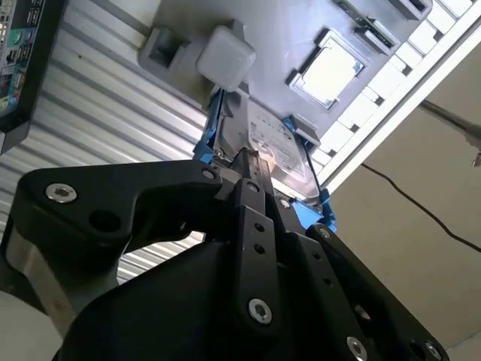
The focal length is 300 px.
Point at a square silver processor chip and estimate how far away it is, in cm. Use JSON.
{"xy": [334, 67], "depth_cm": 29.4}
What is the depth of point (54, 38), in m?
0.299
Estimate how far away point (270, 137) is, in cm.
26.6
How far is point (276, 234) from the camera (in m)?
0.112
